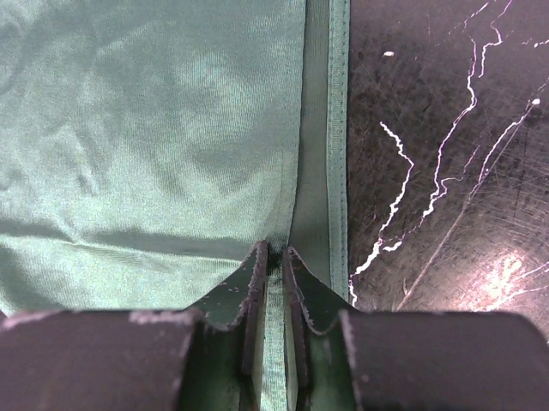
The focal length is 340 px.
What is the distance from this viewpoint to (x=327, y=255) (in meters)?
0.147

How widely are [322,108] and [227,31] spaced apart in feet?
0.166

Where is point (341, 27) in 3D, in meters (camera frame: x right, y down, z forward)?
(0.024, -0.070, 0.128)

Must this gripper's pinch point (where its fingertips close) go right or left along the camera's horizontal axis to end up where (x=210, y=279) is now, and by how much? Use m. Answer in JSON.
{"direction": "left", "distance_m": 0.031}

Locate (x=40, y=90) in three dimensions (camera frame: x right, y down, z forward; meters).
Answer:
(-0.119, -0.060, 0.166)

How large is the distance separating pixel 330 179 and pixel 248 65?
5.8cm

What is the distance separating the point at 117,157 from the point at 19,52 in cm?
7.2

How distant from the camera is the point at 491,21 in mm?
116

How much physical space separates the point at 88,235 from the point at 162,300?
5.2 centimetres

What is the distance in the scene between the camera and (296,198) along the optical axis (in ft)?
0.478

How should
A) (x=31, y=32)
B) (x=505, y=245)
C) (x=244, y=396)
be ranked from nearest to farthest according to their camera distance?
(x=244, y=396)
(x=505, y=245)
(x=31, y=32)

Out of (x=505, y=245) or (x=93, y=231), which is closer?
(x=505, y=245)

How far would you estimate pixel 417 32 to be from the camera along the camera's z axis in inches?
4.81

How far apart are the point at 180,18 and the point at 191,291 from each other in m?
0.125

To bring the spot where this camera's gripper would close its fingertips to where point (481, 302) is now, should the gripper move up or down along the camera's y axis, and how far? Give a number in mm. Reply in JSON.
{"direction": "down", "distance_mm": 19}

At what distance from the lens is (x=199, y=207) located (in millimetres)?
156

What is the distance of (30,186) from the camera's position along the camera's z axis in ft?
0.589

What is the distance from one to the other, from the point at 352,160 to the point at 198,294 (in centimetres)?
9.8

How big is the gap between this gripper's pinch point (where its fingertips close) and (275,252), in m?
0.002

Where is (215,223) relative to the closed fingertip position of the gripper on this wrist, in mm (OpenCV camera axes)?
(-27, -13, 6)

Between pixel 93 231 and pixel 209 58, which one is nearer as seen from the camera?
pixel 209 58

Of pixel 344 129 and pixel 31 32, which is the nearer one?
pixel 344 129

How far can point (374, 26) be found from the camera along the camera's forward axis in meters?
0.125

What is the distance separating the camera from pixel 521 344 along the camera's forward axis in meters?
0.031

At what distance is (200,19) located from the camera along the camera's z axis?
13.9 centimetres

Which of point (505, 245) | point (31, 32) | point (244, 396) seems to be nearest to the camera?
point (244, 396)

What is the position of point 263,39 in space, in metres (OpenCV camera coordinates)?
(-0.006, -0.068, 0.135)
